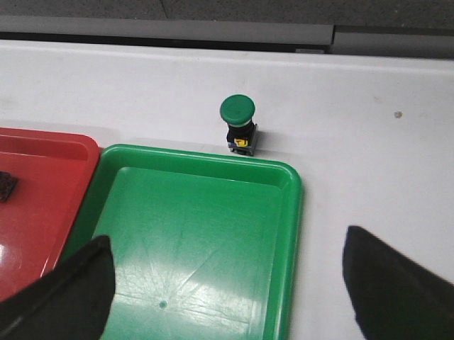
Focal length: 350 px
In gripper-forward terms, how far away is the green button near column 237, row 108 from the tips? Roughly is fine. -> Roughly 11 inches.
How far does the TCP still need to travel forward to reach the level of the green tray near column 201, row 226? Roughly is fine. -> Roughly 10 inches.
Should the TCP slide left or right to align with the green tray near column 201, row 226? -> Left.
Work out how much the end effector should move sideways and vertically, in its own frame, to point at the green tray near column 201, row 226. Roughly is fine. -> 1 inch to the left; 5 inches down.
